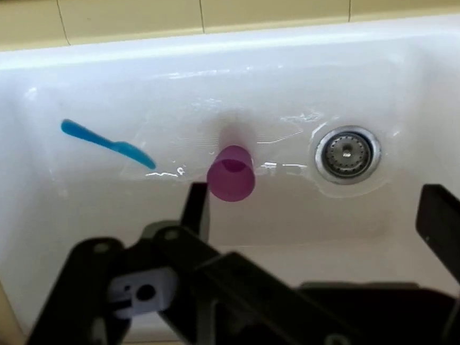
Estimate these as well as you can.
Prompt: Of the purple cup at (231, 177) or the metal drain at (347, 154), which would a left-moving sweep hit last?
Response: The purple cup

Prompt: Scanning the picture right to left like Arabic text, which would you reach first, the metal drain at (347, 154) or the purple cup at (231, 177)?
Response: The metal drain

Prompt: To slide the blue plastic knife at (107, 143) away from the centre of the photo, which side of it should you push on, right or left?
Response: Right

